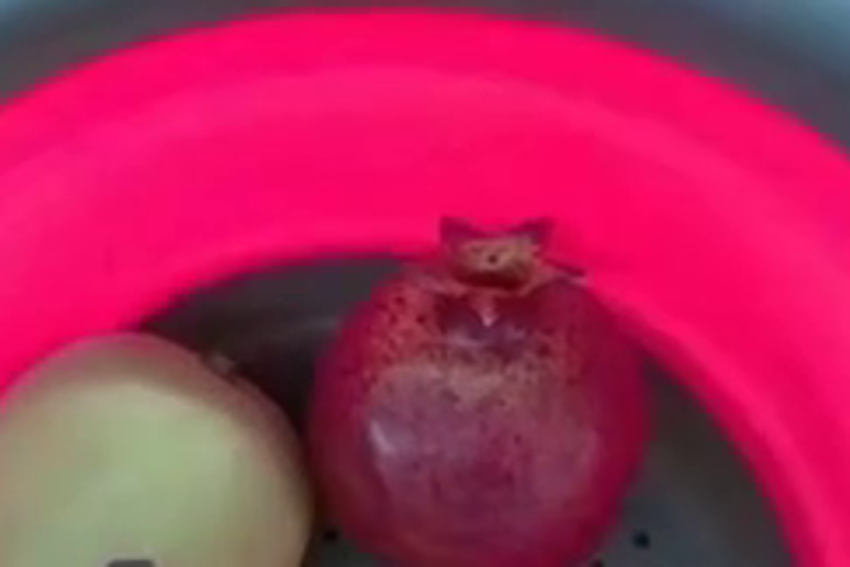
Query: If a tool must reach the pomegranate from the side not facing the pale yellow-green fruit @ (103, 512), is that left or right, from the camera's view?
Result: right
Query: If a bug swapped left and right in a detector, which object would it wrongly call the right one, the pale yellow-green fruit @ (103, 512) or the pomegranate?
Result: the pale yellow-green fruit
